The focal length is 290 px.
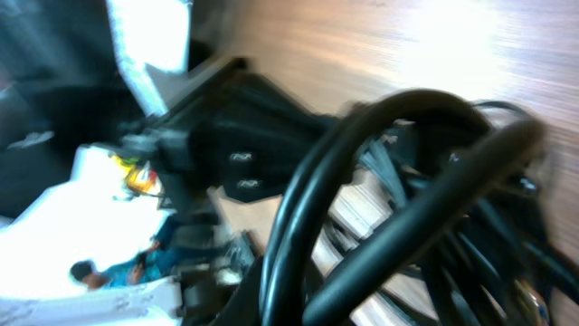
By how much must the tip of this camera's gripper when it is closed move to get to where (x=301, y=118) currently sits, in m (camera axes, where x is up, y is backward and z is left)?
(0.058, -0.060, -0.008)

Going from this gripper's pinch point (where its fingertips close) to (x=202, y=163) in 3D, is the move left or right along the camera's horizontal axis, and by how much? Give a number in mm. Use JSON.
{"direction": "left", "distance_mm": 44}

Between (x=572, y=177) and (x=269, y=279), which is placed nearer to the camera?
(x=269, y=279)

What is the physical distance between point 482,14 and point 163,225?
266.0 cm

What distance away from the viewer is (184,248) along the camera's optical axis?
243.8 centimetres

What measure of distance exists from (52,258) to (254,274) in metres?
3.021

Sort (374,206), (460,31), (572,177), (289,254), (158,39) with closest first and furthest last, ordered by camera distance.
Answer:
(289,254) < (158,39) < (572,177) < (460,31) < (374,206)

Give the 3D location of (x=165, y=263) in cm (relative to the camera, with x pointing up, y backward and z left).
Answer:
(-81.5, -234.2, 97.4)

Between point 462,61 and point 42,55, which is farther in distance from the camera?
point 462,61

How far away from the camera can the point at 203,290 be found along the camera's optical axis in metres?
0.405

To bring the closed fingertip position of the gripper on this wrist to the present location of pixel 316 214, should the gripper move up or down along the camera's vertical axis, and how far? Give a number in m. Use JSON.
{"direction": "up", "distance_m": 0.026}

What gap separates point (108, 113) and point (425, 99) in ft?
0.628

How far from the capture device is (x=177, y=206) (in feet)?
0.534

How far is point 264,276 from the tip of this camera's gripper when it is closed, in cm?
2.8

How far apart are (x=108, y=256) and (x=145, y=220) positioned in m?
0.442

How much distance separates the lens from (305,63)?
49.7 cm

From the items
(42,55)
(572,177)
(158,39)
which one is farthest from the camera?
(572,177)

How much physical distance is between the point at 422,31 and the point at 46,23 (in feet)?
1.064

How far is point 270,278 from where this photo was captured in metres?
0.067

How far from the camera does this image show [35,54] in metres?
0.166

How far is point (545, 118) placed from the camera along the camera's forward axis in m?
0.218

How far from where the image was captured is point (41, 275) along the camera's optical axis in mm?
2245

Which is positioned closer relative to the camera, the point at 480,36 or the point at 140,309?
the point at 480,36

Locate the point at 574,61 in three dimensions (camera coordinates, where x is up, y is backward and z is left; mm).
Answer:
(72, -208, -206)

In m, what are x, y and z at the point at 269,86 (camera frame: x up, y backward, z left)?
(0.043, -0.166, 0.010)

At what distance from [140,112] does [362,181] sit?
263 millimetres

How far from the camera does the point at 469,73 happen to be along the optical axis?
0.268 metres
